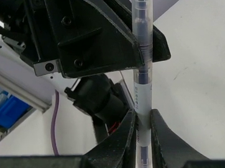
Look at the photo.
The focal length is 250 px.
How far does the camera sit from the spot at column 8, row 12 in inches? 9.6 inches.
9.3 inches: is the spot at column 97, row 95 farther than that from the camera? Reply YES or NO. YES.
Farther one, the spot at column 59, row 24 or the spot at column 6, row 49? The spot at column 6, row 49.
What is the depth value of the spot at column 49, row 143 in inches? 28.7 inches.
Say whether the spot at column 85, row 31 is located less than 3 inches from the camera that shot this. Reply YES or NO. NO.
